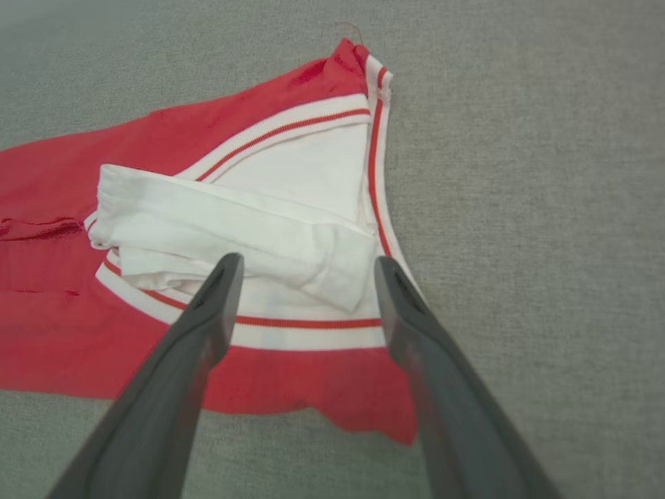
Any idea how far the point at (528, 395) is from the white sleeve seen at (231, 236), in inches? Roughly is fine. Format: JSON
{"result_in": 5}
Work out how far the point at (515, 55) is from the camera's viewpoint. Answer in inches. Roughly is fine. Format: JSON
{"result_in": 7}
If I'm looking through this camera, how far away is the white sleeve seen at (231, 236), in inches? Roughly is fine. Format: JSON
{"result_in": 6}
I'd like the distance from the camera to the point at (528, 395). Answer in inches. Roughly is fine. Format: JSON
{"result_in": 5}
